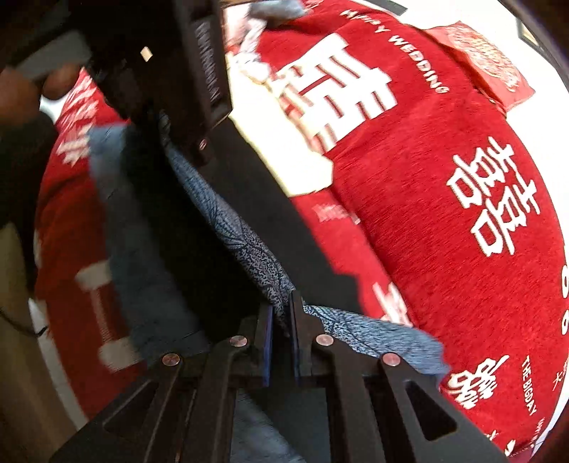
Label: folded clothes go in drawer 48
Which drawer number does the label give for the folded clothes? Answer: Drawer 48
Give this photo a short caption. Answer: Gripper over clothes on red bedding
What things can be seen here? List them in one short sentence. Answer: A black gripper, dark and grey-blue clothing, and red fabric printed with white characters.
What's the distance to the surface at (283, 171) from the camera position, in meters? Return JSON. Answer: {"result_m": 0.374}
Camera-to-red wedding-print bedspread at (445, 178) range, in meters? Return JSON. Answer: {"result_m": 0.345}
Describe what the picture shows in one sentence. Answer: A black gripper reaches down to a pile of dark and bluish clothing lying on red bedding printed with Chinese-style characters.
